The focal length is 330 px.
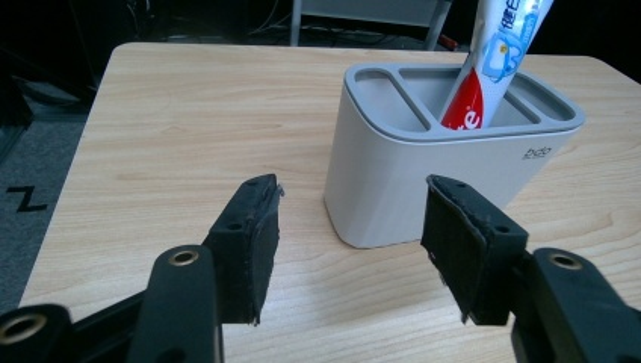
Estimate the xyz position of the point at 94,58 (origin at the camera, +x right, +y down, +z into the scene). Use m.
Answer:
(-0.743, -0.406, 1.069)

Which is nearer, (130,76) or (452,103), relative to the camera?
(452,103)

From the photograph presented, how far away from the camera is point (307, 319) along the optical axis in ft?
0.69

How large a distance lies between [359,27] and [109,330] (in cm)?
214.3

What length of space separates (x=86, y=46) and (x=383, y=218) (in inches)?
47.36

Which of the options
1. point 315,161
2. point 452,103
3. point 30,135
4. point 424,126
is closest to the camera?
point 424,126

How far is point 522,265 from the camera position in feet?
0.23

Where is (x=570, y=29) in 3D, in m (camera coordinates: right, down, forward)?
(0.970, -0.592, 1.264)

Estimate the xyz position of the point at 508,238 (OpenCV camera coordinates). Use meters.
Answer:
(0.040, 0.012, 0.069)

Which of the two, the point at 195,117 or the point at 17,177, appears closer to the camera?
the point at 195,117

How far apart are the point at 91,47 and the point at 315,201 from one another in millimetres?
1158

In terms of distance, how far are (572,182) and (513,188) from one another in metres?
0.17

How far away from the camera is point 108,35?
126.6cm

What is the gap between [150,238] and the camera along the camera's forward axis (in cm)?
23.1

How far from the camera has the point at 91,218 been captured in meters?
0.23

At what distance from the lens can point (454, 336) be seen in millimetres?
215

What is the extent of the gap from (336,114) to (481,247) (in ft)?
1.02

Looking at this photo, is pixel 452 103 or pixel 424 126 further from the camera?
pixel 452 103

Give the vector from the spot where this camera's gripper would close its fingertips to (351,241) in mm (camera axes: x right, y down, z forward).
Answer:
(13, 36, 129)

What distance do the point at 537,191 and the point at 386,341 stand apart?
23.0 centimetres

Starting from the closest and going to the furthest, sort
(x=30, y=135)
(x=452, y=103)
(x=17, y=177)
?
(x=452, y=103) < (x=17, y=177) < (x=30, y=135)

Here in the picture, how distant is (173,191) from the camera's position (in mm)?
262

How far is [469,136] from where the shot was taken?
17.5cm

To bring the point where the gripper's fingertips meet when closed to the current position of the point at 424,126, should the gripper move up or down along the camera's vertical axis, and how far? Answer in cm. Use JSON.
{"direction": "up", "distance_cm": 3.9}

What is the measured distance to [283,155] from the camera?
1.016 feet

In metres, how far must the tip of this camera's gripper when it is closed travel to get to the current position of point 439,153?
0.09

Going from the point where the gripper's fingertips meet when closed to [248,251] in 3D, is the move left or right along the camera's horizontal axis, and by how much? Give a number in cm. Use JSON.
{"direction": "left", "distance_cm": 2.5}
